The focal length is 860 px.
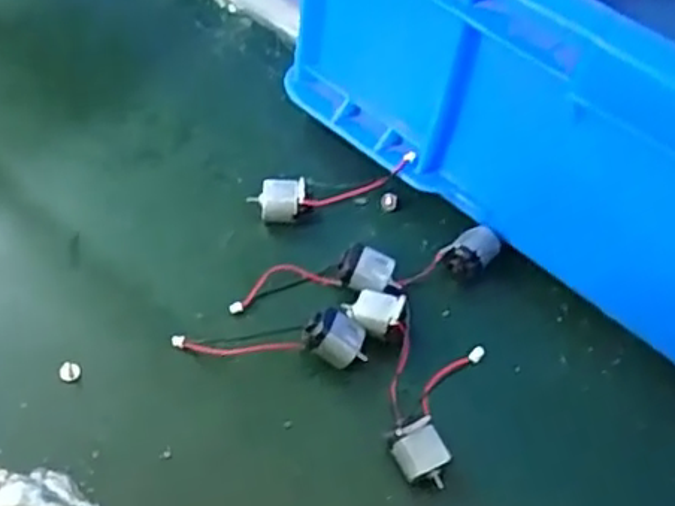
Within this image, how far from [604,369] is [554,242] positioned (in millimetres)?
58

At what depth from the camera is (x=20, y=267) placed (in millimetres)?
388

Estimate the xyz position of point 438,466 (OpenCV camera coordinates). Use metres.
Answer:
(0.038, 0.081, 0.324)

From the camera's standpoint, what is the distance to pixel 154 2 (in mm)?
506

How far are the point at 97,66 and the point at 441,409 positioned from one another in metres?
0.269

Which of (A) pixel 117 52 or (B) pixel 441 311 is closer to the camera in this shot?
(B) pixel 441 311

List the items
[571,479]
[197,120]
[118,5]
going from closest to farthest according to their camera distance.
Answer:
1. [571,479]
2. [197,120]
3. [118,5]

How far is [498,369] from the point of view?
371mm

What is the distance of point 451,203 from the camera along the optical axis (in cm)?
39.5

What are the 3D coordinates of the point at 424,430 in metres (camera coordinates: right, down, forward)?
(0.034, 0.068, 0.330)

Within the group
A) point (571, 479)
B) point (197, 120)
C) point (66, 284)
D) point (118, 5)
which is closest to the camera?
point (571, 479)

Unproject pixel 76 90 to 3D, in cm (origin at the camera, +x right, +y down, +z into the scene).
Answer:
(-14.1, -8.8, 46.2)

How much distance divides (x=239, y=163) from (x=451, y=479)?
0.613 feet

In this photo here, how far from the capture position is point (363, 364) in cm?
36.3

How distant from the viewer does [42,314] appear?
14.60 inches

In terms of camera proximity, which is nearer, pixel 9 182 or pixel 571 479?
pixel 571 479

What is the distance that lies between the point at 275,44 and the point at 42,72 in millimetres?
129

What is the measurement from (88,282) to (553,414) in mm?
211

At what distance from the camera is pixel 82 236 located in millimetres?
400

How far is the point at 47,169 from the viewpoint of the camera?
423 millimetres

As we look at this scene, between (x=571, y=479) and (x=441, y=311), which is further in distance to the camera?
(x=441, y=311)

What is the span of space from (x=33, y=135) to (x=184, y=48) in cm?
9.9

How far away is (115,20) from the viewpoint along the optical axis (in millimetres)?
498
